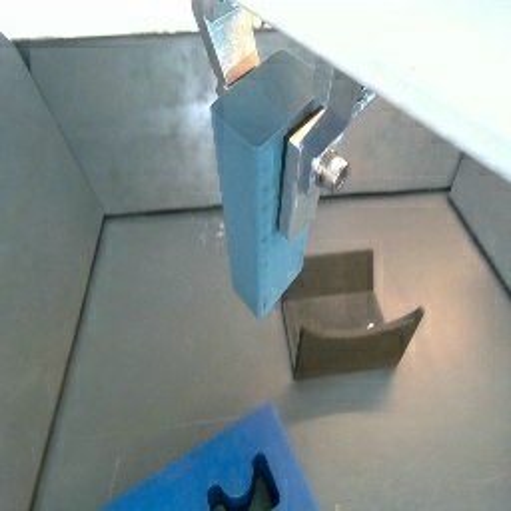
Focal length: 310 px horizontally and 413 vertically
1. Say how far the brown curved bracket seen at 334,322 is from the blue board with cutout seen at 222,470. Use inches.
7.5in.
